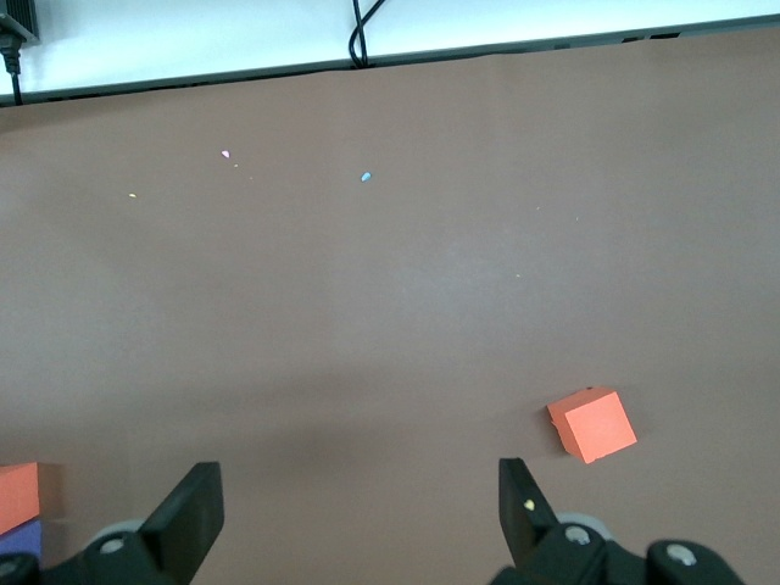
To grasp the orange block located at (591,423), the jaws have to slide right.
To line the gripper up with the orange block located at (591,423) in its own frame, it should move 22.7 cm right and 11.7 cm down.
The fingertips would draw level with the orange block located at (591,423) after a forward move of 32.6 cm.
